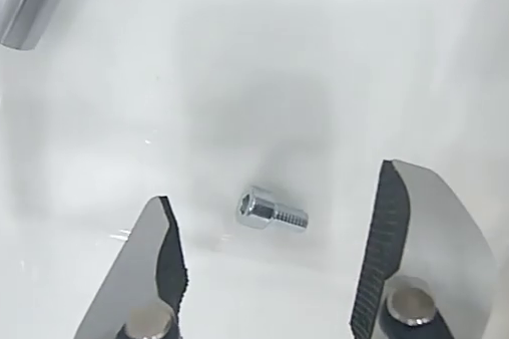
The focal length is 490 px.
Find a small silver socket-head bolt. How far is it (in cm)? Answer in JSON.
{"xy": [273, 212], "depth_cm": 15.7}
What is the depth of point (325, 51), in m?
0.14
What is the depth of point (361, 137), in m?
0.15
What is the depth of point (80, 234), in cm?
16.9
